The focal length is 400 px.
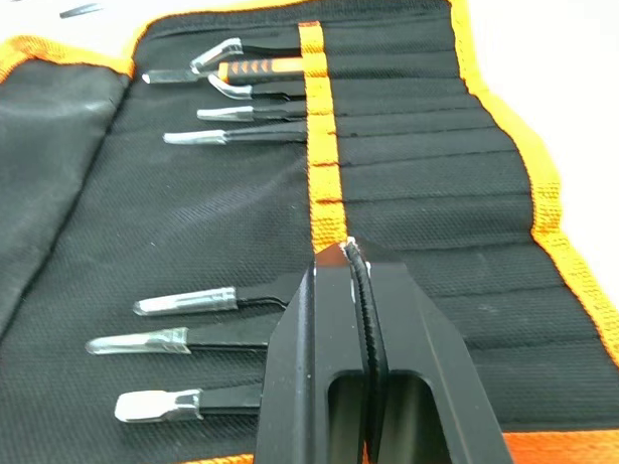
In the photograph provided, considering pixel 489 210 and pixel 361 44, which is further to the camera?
pixel 361 44

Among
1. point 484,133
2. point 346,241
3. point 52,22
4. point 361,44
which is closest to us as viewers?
point 346,241

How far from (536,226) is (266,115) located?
0.108 meters

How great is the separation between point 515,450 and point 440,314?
44 millimetres

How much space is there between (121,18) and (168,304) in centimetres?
20.6

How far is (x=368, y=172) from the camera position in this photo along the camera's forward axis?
0.440 ft

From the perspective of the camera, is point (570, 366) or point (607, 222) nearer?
point (570, 366)

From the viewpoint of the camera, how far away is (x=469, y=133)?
0.476ft

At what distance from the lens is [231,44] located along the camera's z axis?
18.8 cm

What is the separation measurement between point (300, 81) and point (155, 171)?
0.245 feet

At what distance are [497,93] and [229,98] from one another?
0.395 ft

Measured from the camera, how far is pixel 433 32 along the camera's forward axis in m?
0.187

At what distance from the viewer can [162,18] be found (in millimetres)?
204

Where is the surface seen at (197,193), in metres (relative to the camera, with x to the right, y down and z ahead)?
(-0.040, -0.014, 0.141)

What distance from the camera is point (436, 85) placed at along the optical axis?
17.1 centimetres

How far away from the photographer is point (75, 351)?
106 millimetres

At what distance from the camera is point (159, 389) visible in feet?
0.328

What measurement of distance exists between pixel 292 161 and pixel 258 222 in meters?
0.031

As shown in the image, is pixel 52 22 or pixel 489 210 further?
pixel 52 22

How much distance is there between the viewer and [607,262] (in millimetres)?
115

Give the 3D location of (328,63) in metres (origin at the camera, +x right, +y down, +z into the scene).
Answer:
(0.009, -0.077, 0.179)

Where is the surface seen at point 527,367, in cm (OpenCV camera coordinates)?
(5.4, 3.4, 9.8)

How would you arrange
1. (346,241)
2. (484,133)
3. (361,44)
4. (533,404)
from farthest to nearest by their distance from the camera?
(361,44), (484,133), (346,241), (533,404)
